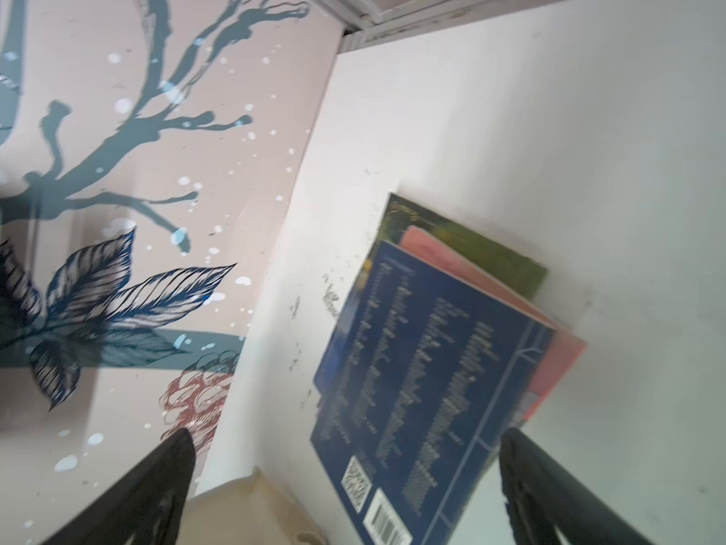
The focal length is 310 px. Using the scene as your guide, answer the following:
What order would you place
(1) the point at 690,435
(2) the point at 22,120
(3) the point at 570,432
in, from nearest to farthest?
(1) the point at 690,435 → (3) the point at 570,432 → (2) the point at 22,120

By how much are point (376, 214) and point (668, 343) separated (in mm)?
234

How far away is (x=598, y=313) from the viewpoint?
0.546 feet

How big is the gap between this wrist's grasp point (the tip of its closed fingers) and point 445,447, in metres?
0.108

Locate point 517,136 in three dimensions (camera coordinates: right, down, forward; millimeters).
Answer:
(106, -88, 216)

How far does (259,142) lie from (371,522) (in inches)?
19.66

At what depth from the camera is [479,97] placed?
24.6 cm

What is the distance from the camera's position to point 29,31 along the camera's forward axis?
32.9 centimetres

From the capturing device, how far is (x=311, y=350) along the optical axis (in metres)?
0.382

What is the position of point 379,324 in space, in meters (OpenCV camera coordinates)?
(0.012, 0.037, 0.232)

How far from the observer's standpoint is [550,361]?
156mm

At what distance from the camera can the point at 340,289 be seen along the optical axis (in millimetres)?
355

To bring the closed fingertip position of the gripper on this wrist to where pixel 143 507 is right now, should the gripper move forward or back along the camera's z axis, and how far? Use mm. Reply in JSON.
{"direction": "back", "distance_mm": 26}

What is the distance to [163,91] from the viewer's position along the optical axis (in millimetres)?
413

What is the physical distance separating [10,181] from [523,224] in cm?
59.4

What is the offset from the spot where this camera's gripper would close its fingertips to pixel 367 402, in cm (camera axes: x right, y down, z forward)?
(0.8, 4.1, 13.6)

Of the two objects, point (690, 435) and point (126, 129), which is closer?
point (690, 435)

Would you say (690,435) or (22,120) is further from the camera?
(22,120)

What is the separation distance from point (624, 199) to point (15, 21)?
0.599 metres

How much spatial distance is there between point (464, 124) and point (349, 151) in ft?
0.559

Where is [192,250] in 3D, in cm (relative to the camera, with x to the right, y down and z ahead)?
(-29.9, -3.7, 51.6)

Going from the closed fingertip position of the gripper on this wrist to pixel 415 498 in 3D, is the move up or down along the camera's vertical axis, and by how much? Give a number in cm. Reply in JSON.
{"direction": "down", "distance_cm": 7.8}

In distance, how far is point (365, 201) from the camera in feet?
1.130

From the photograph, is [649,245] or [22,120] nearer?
[649,245]

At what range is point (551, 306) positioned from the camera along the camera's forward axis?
7.22 inches

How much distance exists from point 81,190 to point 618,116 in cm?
59.1

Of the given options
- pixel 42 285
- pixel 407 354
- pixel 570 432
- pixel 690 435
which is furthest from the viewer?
pixel 42 285
